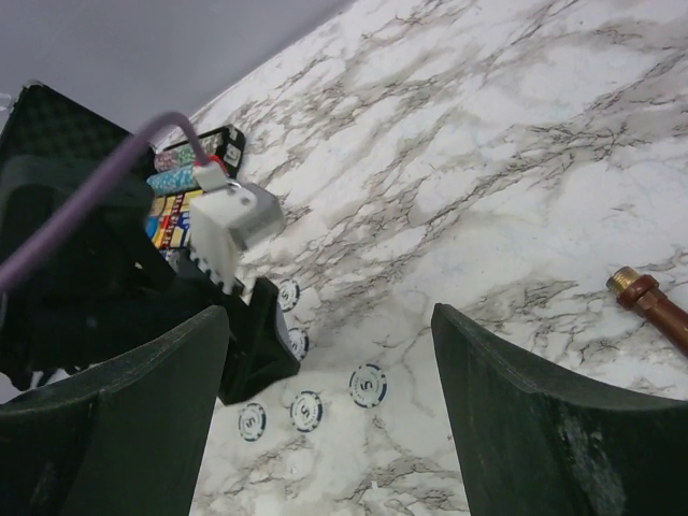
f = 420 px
Depth to point (x=90, y=211), please. Use centimetres. Answer in a sentence.
In camera coordinates, point (x=90, y=211) has a depth of 21.0 centimetres.
How far is the table near (x=484, y=161) to point (x=85, y=488) (centimetres)? Answer in a sentence.
The actual distance between the table near (x=484, y=161) and point (x=85, y=488) is close to 39.9 centimetres.
Depth reading at the table near (x=484, y=161) (centimetres)? Answer in a sentence.
Measured from the camera, the table near (x=484, y=161) is 40.2 centimetres away.
